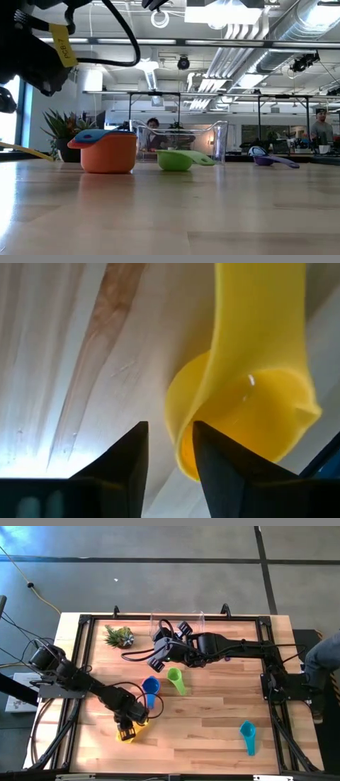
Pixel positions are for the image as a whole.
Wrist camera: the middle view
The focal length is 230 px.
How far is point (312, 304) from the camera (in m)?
0.127
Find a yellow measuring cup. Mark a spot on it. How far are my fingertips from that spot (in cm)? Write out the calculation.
Where the fingertips would meet: pixel (173, 432), depth ≈ 11.0 cm
Yellow measuring cup: pixel (243, 412), depth ≈ 14.1 cm
Ahead = object depth - fingertip depth = 14.1 - 11.0 = 3.1 cm
Right of the fingertips ≈ 4.6 cm
Down from the fingertips ≈ -0.7 cm
Distance = √(ahead² + right² + down²) = √(3.1² + 4.6² + (-0.7)²) = 5.6 cm
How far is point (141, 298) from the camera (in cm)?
10.4
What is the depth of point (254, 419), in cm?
13.9
